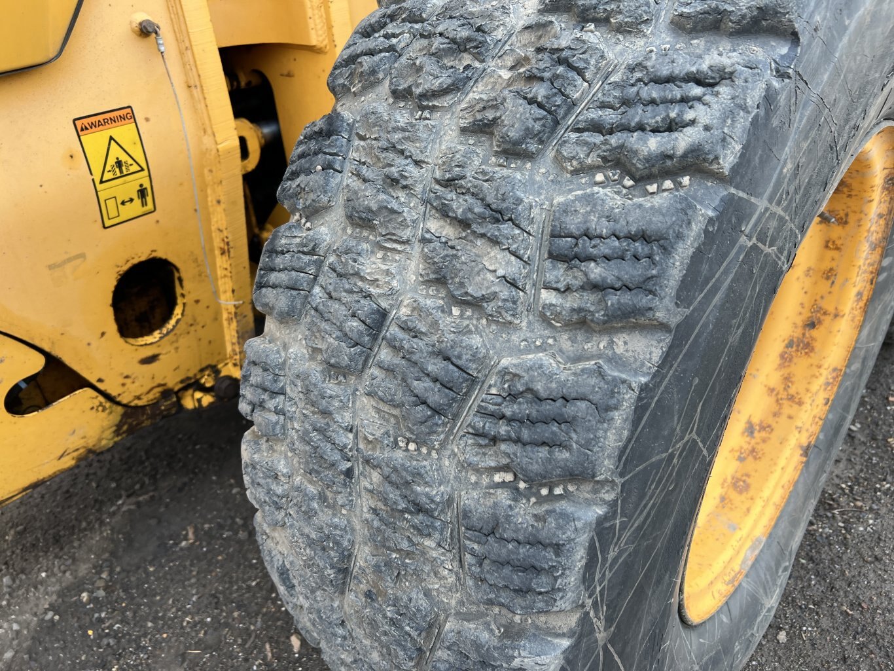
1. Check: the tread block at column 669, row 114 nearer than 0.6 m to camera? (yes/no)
No
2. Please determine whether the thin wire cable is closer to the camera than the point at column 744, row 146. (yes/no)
No
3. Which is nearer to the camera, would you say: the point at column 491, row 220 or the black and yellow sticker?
The point at column 491, row 220
